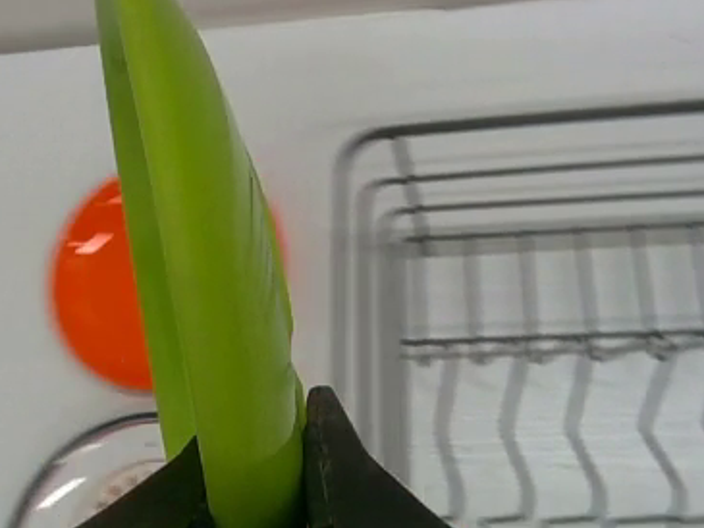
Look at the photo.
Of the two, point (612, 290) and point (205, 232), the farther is point (612, 290).
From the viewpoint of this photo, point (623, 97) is 48 cm away.
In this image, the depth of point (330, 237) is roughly 47 cm.
